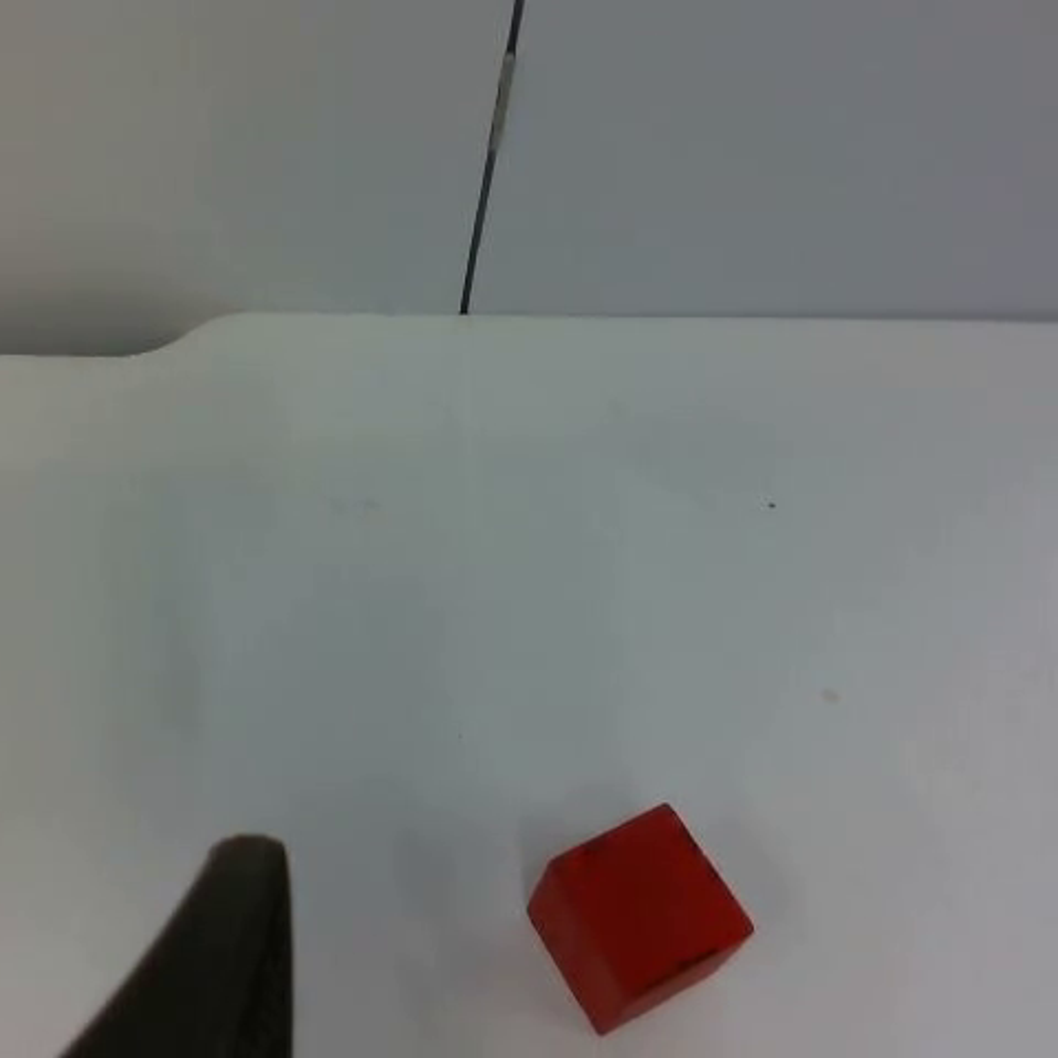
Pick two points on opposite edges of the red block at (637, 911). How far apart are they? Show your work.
Physical size ≈ 6.6 cm
Edge pixels: (554, 961), (713, 866)
Size in the image = √((713 − 554)² + (961 − 866)²) = 185 px
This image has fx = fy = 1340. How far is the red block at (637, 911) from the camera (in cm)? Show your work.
Depth = focal length × physical size / size in the image = 1340 × 6.6 / 185 = 47.8 cm
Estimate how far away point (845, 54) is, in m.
0.545
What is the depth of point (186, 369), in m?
0.632
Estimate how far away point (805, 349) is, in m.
0.660
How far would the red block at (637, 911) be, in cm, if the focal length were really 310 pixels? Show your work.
Depth = focal length × physical size / size in the image = 310 × 6.6 / 185 = 11.1 cm
